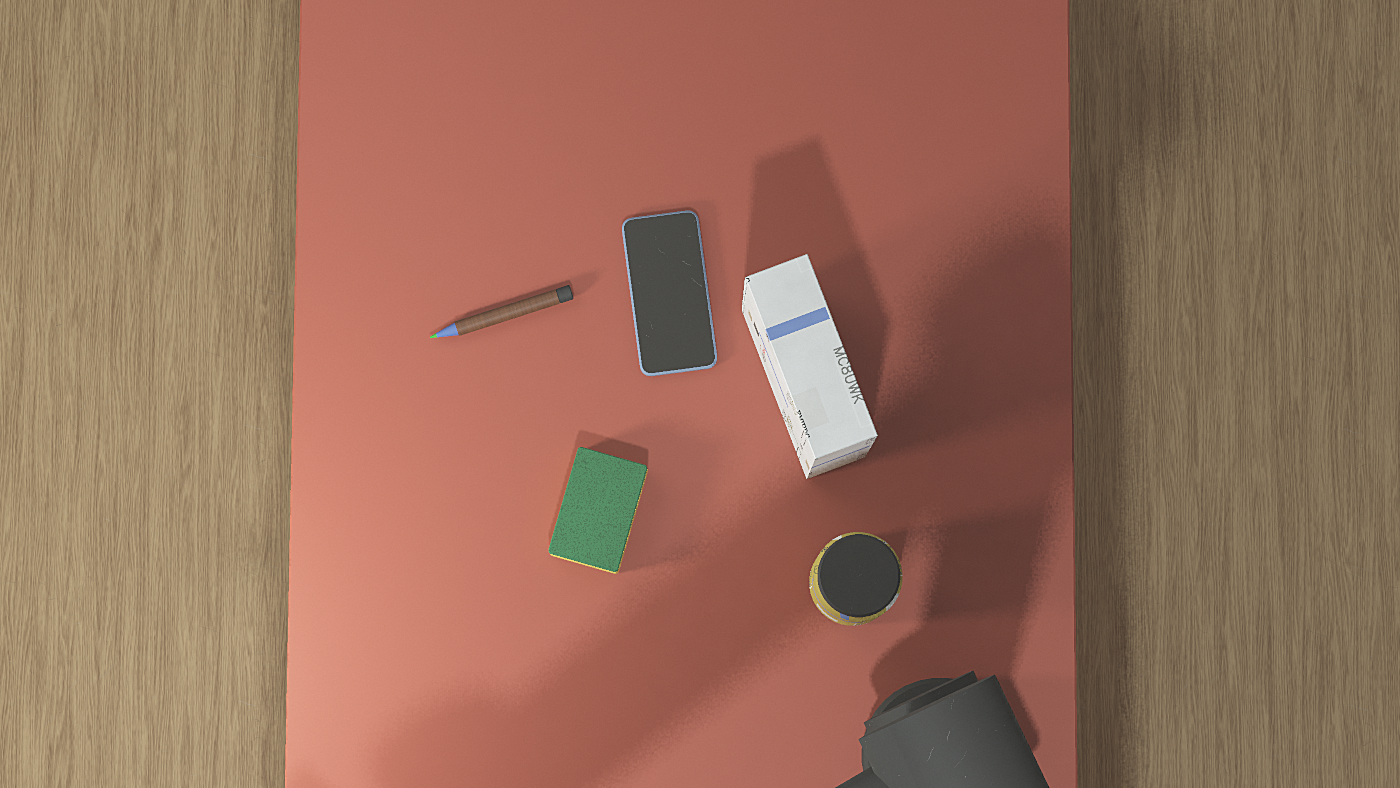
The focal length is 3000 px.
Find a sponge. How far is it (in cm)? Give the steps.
Pixel: (598, 510)
Edges: (582, 564), (613, 456)
Span in pixels = sqrt((613 - 582)^2 + (564 - 456)^2) = 112 px
Real span ≈ 10.1 cm
Distance from the camera = focal length * real span / span in pixels = 3000 * 10.1 / 112 = 270.5 cm
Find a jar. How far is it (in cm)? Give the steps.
Pixel: (855, 578)
Edges: (815, 604), (894, 552)
Span in pixels = sqrt((894 - 815)^2 + (604 - 552)^2) = 95 px
Real span ≈ 8.3 cm
Distance from the camera = focal length * real span / span in pixels = 3000 * 8.3 / 95 = 262.1 cm
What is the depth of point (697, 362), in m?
2.724
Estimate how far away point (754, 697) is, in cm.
269.7
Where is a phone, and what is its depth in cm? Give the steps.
Pixel: (669, 293)
Edges: (658, 214), (680, 372)
Span in pixels = sqrt((680 - 658)^2 + (372 - 214)^2) = 160 px
Real span ≈ 14.7 cm
Distance from the camera = focal length * real span / span in pixels = 3000 * 14.7 / 160 = 275.6 cm
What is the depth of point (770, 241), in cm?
274.5
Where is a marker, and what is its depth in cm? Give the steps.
Pixel: (507, 312)
Edges: (430, 337), (571, 291)
Span in pixels = sqrt((571 - 430)^2 + (337 - 291)^2) = 148 px
Real span ≈ 13.4 cm
Distance from the camera = focal length * real span / span in pixels = 3000 * 13.4 / 148 = 271.6 cm
